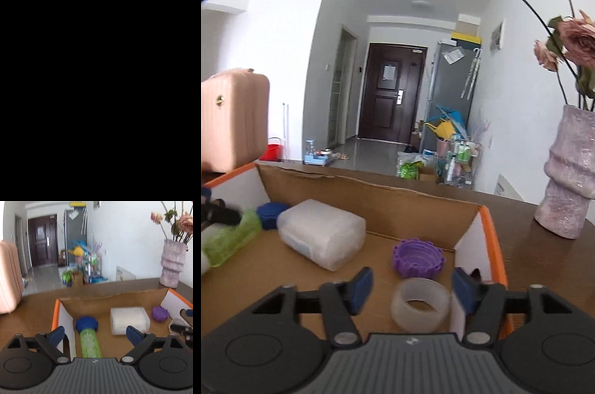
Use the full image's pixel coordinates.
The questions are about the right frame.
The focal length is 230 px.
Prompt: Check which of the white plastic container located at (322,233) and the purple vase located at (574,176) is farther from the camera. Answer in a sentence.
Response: Between the white plastic container located at (322,233) and the purple vase located at (574,176), the more distant from the lens is the purple vase.

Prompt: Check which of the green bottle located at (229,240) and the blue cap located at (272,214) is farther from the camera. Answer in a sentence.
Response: Between the green bottle located at (229,240) and the blue cap located at (272,214), the more distant from the lens is the blue cap.

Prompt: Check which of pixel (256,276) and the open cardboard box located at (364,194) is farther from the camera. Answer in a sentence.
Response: Between pixel (256,276) and the open cardboard box located at (364,194), the more distant from the lens is the open cardboard box located at (364,194).

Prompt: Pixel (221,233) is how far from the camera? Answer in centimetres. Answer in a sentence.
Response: From the lens, pixel (221,233) is about 19.6 centimetres away.

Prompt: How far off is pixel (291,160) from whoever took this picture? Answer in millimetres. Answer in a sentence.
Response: The estimated depth of pixel (291,160) from the camera is 2663 millimetres.

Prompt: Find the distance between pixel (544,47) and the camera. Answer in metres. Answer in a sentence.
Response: In this image, the depth of pixel (544,47) is roughly 0.287 metres.

